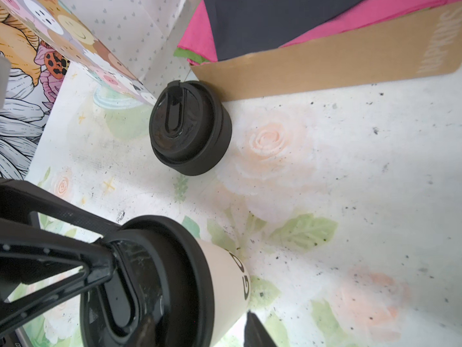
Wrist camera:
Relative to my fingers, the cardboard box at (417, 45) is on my right.
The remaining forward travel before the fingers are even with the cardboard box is 11.0 cm.
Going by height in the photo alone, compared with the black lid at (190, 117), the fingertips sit lower.
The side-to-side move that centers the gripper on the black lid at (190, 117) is 1.2 cm left.
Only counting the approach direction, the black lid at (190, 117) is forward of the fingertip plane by 16.2 cm.
